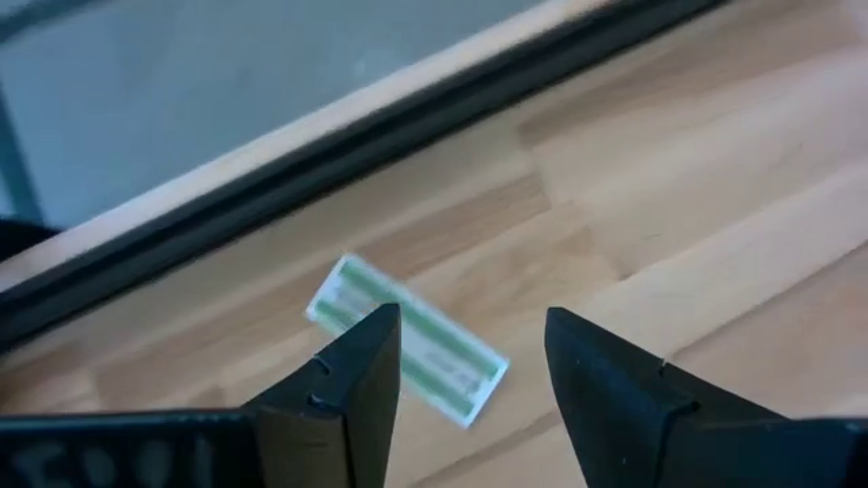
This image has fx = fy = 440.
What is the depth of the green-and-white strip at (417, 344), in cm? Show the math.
Actual size ≈ 9.0 cm
Opposite edges: (327, 280), (488, 395)
Apparent size = sqrt((488 - 327)^2 + (395 - 280)^2) = 198 px
Distance = focal length * actual size / apparent size = 440 * 9.0 / 198 = 20.0 cm
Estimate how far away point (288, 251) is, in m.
0.21
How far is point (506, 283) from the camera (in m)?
0.20
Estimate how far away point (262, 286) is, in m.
0.21
